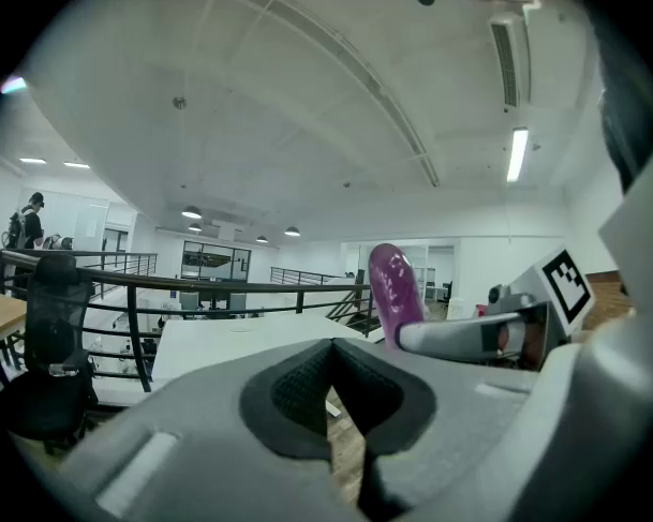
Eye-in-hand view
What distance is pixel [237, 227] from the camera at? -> Approx. 658 centimeters
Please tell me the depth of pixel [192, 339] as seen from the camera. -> Approx. 68 centimeters
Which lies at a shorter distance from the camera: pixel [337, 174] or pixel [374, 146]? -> Pixel [374, 146]
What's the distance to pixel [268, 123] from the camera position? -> Approx. 235 centimeters
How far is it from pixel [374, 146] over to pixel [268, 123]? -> Approx. 204 centimeters
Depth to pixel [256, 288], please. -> Approx. 130 centimeters
